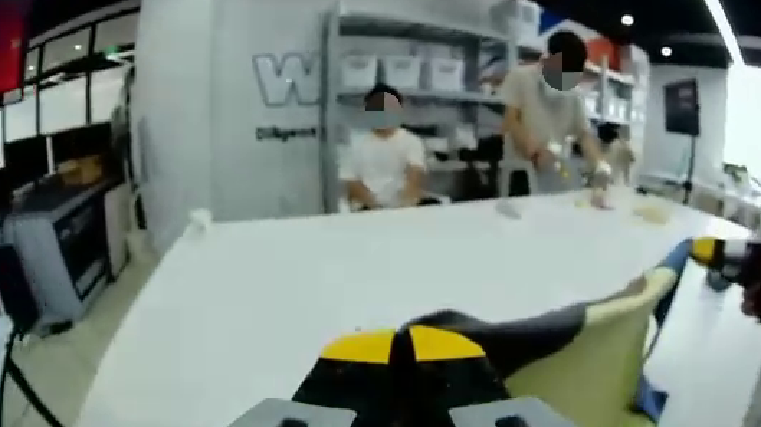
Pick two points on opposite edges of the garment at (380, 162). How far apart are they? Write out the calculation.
Physical span: about 37.7 cm
Edges: (367, 185), (402, 128)
Apparent span = sqrt((402 - 367)^2 + (185 - 128)^2) = 67 px
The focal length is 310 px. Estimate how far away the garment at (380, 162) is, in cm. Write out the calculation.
Depth = focal length * physical span / apparent span = 310 * 37.7 / 67 = 174.4 cm
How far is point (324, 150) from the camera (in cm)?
266.3
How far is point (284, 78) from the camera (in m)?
2.377
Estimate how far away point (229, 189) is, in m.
2.430
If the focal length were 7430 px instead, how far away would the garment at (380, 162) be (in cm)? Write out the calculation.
Depth = focal length * physical span / apparent span = 7430 * 37.7 / 67 = 4180.8 cm
